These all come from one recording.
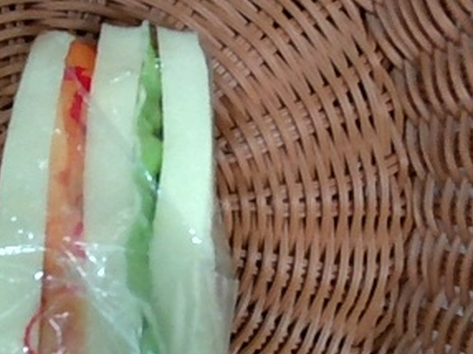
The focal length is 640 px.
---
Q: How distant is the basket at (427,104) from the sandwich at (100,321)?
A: Around 113 mm.
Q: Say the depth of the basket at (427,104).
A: Around 187 mm.
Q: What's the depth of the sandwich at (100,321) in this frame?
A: Around 127 mm.
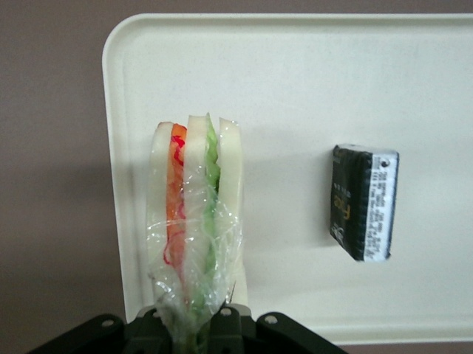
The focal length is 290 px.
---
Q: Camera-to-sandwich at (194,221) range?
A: Around 127 mm.
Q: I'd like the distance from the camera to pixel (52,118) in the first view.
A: Around 142 mm.
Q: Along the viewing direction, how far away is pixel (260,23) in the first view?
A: Around 191 mm.
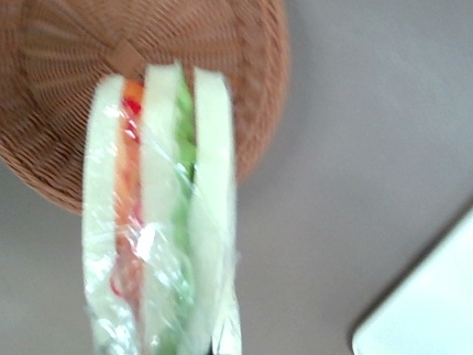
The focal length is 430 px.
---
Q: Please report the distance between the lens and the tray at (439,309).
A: Around 450 mm.
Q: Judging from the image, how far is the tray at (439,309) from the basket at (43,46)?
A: Around 478 mm.
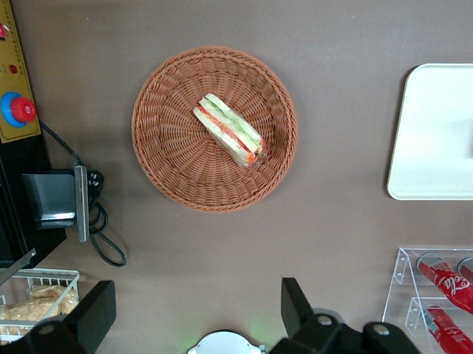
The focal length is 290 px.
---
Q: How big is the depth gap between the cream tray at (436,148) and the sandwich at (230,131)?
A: Around 109 mm.
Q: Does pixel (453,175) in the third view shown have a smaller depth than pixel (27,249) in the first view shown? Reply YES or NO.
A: NO.
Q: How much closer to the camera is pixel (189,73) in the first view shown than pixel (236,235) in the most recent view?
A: 477 mm.
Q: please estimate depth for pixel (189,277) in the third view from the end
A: Around 118 mm.
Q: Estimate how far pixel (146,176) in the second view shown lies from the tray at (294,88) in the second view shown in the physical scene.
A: Around 135 mm.
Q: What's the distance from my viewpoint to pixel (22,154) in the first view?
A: Around 138 mm.
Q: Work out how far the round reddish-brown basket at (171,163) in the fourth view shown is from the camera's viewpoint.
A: Around 561 mm.
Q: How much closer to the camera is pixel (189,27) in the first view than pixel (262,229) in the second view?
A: 47 mm.
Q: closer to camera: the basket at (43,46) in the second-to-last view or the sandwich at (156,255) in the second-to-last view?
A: The sandwich.
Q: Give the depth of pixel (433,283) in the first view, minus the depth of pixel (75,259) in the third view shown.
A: -283 mm.
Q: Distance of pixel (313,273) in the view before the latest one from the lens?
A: Around 456 mm.
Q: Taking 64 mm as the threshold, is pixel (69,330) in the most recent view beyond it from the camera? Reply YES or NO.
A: YES.
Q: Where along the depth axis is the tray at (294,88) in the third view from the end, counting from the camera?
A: Around 220 mm.
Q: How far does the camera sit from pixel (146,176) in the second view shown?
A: Around 229 mm.
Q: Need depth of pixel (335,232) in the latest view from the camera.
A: Around 628 mm.
